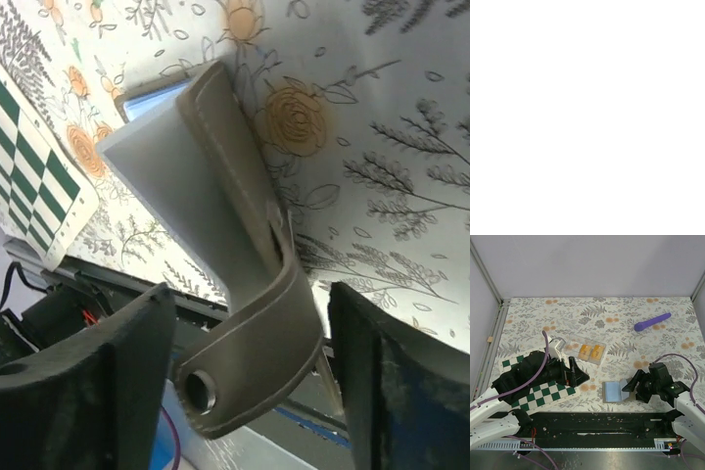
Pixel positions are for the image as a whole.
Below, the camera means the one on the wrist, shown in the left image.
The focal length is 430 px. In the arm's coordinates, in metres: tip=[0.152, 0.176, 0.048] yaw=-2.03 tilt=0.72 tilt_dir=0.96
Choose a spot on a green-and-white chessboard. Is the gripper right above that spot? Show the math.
Green-and-white chessboard: pixel (2, 128)
Going straight down, the gripper lands at: (324, 225)
Offset right in the image: about -0.327 m
Offset up in the image: about -0.071 m (measured parallel to the ground, though from here the point appears above the landing spot)
Image right, in the arm's axes = (cos(yaw), sin(yaw)) = (cos(-2.03), sin(-2.03)) = (-0.443, -0.896)
Image up, in the arm's axes = (-sin(yaw), cos(yaw)) = (0.896, -0.443)
Move = offset right * image right + offset up * image up = -0.327 * (-0.443, -0.896) + (-0.071) * (0.896, -0.443) = (0.081, 0.324) m
Goal = tip + move = (0.152, 0.176) + (0.081, 0.324) = (0.233, 0.500) m
Length of the move = sqrt(0.081^2 + 0.324^2) = 0.334 m
Lined up (within 0.02 m)? 0.334 >= 0.02, so no
